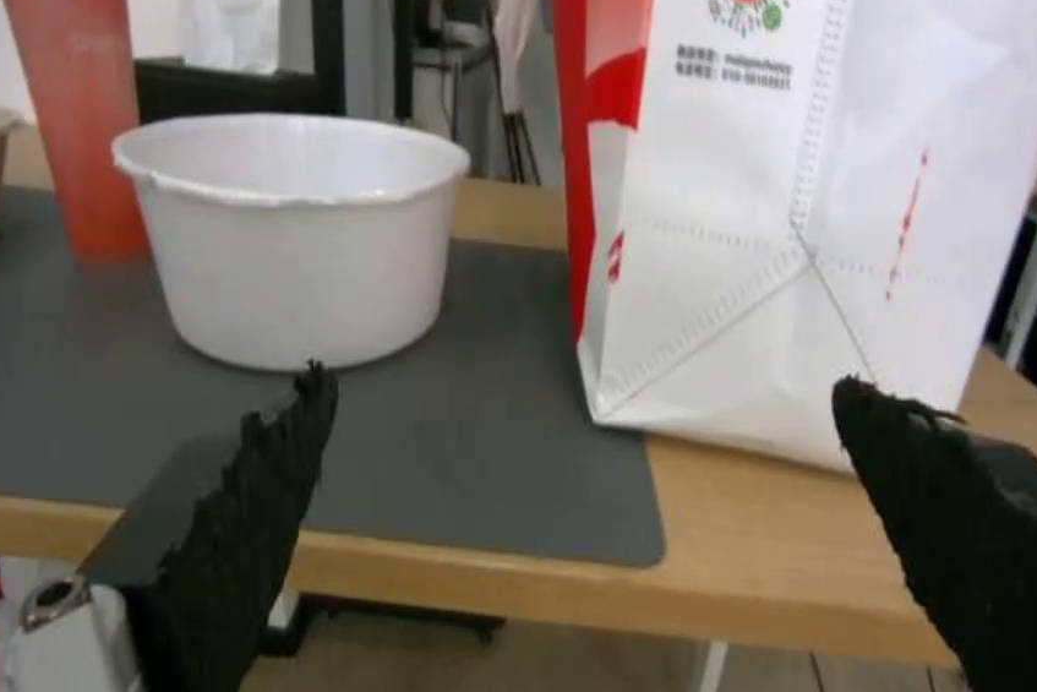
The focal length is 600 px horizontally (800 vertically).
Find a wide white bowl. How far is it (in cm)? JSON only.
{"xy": [294, 232], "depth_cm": 33.4}
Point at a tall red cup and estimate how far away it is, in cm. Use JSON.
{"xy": [69, 98], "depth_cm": 44.3}
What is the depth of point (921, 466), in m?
0.095
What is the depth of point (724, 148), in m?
0.309
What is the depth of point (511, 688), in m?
1.260
